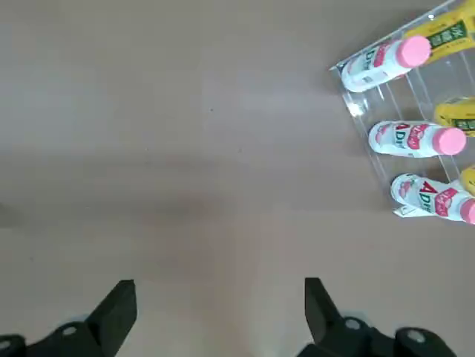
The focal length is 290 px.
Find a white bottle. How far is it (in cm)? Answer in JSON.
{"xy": [390, 59], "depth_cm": 41.5}
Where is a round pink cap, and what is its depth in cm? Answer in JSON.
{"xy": [413, 52], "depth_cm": 38.9}
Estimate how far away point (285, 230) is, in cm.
63.7
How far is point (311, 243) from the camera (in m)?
0.644
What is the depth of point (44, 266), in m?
0.639
